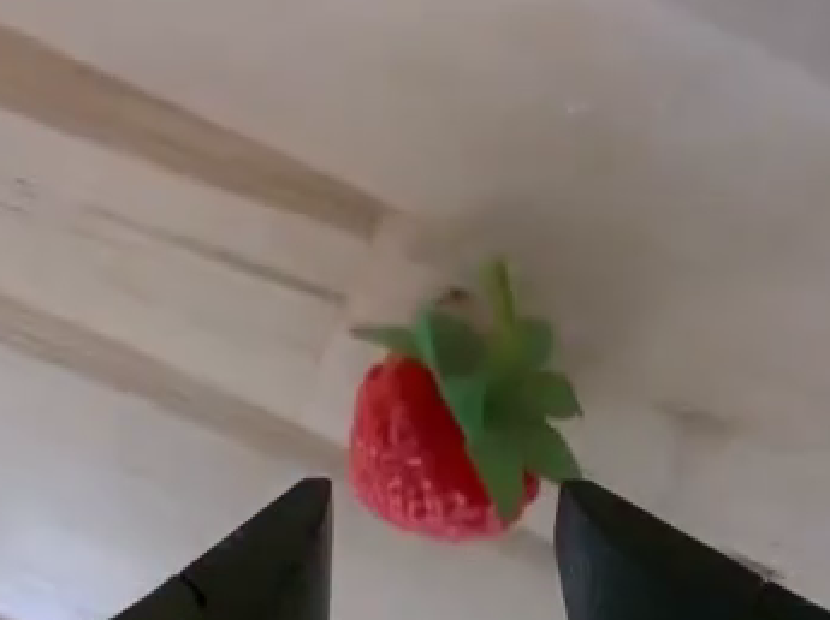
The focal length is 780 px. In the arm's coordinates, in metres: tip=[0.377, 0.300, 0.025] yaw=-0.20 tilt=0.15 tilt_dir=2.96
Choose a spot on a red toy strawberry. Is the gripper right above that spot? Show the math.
Red toy strawberry: at (460, 400)
Going straight down, the gripper lands at: (466, 483)
Gap right in the picture ≈ -0.002 m
Gap up in the picture ≈ 0.012 m
Picture right, in the arm's axes = (cos(yaw), sin(yaw)) = (cos(-0.20), sin(-0.20)) = (0.980, -0.199)
Picture up, in the arm's axes = (-sin(yaw), cos(yaw)) = (0.199, 0.980)
Move = gap right × picture right + gap up × picture up = -0.002 × (0.980, -0.199) + 0.012 × (0.199, 0.980) = (0.000, 0.012) m
New position = tip + move = (0.377, 0.300) + (0.000, 0.012) = (0.377, 0.312) m
Length of the move = √(0.000² + 0.012²) = 0.012 m
Lined up (within 0.02 m)? 0.012 < 0.02, so yes
